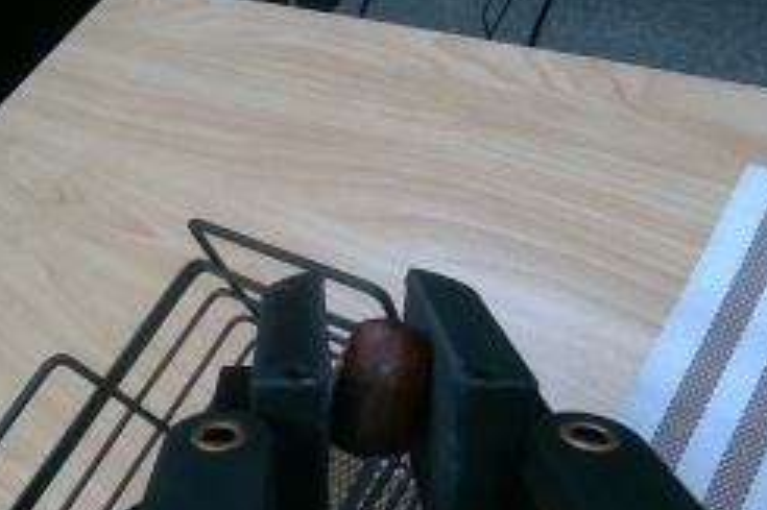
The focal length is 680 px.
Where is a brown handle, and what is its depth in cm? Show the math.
Pixel: (383, 386)
Edge pixels: (375, 454), (390, 320)
Span in pixels = √((390 - 375)² + (454 - 320)²) = 135 px
Real span ≈ 1.8 cm
Depth = focal length × real span / span in pixels = 680 × 1.8 / 135 = 9.1 cm
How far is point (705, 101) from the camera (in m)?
0.32
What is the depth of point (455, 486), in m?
0.08
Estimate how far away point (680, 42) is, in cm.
109.4
